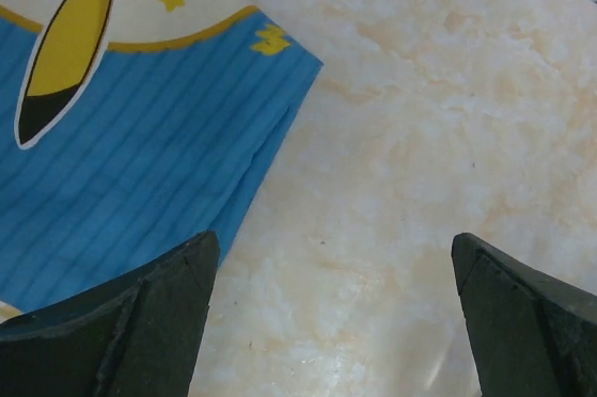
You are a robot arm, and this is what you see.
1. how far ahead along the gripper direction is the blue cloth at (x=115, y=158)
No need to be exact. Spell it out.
ten centimetres
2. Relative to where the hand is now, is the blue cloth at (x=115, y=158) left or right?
left
